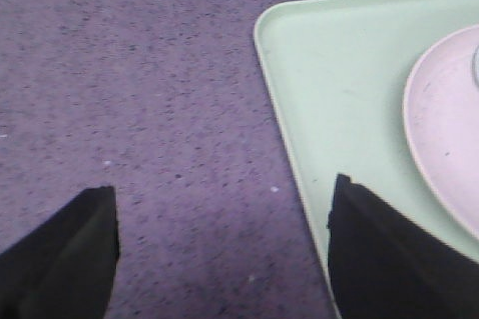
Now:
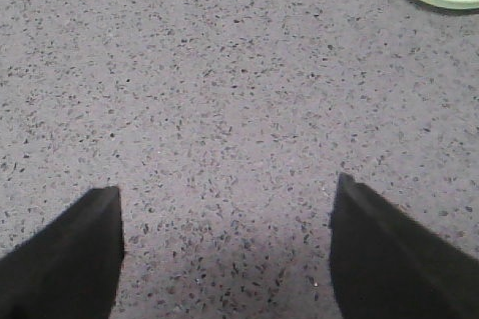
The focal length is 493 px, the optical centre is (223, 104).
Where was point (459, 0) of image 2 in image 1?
out of view
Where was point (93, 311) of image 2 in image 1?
on the gripper
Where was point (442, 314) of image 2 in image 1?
on the gripper
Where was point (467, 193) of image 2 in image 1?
out of view
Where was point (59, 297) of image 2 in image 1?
on the gripper
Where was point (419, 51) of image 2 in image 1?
out of view
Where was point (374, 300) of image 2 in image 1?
on the gripper
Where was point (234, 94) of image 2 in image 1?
out of view
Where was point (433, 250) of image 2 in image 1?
on the gripper
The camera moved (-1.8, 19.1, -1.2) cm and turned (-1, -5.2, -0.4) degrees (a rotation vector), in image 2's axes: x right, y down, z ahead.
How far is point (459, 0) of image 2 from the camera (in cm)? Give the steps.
Same point in image 1: out of view, so can't triangulate
Depth by eye ≈ 26.4 cm
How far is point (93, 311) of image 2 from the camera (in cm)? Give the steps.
Same point in image 1: it moves with the camera, so can't triangulate
Depth by eye ≈ 9.7 cm
